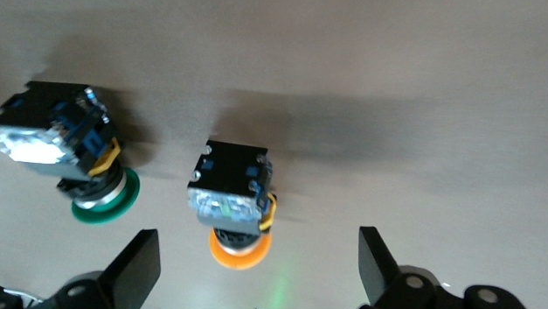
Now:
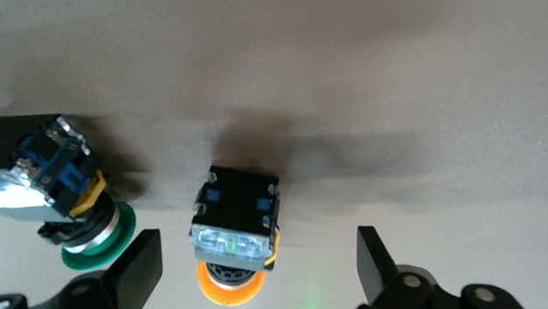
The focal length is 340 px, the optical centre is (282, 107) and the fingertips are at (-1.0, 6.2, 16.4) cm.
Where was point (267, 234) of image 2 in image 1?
[252, 195]
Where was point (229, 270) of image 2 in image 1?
[231, 234]
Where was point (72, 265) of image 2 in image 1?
[81, 218]
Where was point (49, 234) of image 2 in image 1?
[67, 188]
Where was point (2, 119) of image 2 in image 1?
[38, 84]
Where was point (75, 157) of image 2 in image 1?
[96, 124]
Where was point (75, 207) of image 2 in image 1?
[93, 167]
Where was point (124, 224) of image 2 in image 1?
[129, 188]
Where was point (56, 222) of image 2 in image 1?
[73, 180]
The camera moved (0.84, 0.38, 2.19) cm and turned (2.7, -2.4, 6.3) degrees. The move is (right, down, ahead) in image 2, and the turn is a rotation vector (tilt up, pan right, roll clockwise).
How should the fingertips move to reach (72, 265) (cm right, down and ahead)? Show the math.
Same point in image 1: (81, 218)
Lens distortion: small
With the camera's turn undone = (81, 218) rotated by (-2.7, 2.4, -6.3) degrees = (110, 254)
Parallax in x = 110 - 72 = 38 px
Pixels from centre = 110 - 282 = -172 px
Depth = (focal length · move right - pixels from centre · move ahead) / parallax = (340 · 0.84 - (-172) · 2.19) / 38 = (285.6 - (-376.68)) / 38 = 662.28 / 38 = 17.4 cm
Right of the camera ≈ -10.9 cm
Down from the camera ≈ 8.2 cm
Offset = (right, down, depth) - fingertips = (-10.9, 8.2, 17.4) - (-1.0, 6.2, 16.4) = (-9.9, 2.0, 1.0) cm
Would closing now pinch that exact spot? no
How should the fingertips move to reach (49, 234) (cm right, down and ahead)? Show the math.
Same point in image 1: (67, 188)
Lens distortion: small
With the camera's turn undone = (67, 188) rotated by (-2.7, 2.4, -6.3) degrees = (94, 225)
Parallax in x = 94 - 49 = 45 px
Pixels from centre = 94 - 282 = -188 px
Depth = (focal length · move right - pixels from centre · move ahead) / parallax = (340 · 0.84 - (-188) · 2.19) / 45 = (285.6 - (-411.72)) / 45 = 697.32 / 45 = 15.5 cm
Right of the camera ≈ -10.8 cm
Down from the camera ≈ 5.9 cm
Offset = (right, down, depth) - fingertips = (-10.8, 5.9, 15.5) - (-1.0, 6.2, 16.4) = (-9.8, -0.3, -0.9) cm
Would closing now pinch that exact spot? no
